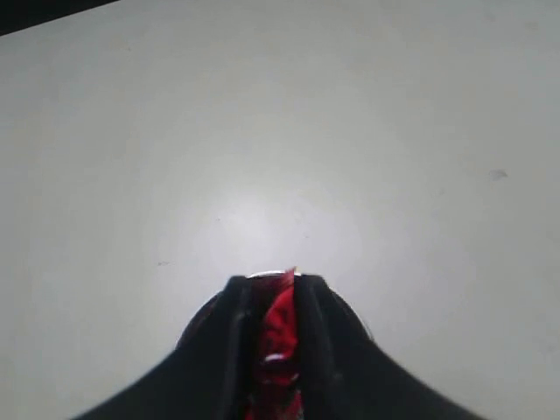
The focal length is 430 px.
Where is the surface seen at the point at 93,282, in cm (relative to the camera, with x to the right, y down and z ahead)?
(-11.0, 5.4, 25.9)

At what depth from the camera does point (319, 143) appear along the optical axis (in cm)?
30.0

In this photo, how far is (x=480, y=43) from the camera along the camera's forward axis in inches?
13.25

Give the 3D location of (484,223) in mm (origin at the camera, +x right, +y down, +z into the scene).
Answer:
(112, 17, 236)

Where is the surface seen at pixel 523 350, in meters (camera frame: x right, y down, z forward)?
(0.108, 0.070, 0.192)

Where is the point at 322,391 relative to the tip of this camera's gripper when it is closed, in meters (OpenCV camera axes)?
(0.008, 0.002, -0.047)

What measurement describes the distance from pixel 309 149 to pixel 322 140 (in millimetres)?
12

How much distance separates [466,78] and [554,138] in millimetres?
77

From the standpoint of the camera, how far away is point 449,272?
22.2cm

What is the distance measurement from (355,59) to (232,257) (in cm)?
20.1

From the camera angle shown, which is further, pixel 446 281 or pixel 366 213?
pixel 366 213

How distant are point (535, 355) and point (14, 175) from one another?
361 mm

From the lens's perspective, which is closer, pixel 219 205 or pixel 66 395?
pixel 66 395

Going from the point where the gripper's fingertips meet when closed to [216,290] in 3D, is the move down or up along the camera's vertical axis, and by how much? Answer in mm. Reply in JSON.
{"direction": "down", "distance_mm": 23}

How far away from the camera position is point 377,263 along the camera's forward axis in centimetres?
23.2

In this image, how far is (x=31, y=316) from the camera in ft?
0.823

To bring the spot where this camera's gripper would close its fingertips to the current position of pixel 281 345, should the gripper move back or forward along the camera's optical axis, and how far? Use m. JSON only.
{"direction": "back", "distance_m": 0.019}

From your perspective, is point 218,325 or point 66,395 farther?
point 66,395

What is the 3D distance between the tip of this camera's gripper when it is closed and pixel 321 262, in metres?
0.121

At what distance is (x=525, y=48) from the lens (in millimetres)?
322

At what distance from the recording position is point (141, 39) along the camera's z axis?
1.456ft

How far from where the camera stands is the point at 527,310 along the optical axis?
203mm

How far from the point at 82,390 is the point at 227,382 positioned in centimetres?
18.6

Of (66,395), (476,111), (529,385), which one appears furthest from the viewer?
(476,111)

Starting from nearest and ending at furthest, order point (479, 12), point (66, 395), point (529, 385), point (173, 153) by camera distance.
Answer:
point (529, 385) → point (66, 395) → point (173, 153) → point (479, 12)

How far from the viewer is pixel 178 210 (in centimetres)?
28.4

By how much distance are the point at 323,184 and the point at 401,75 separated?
0.391ft
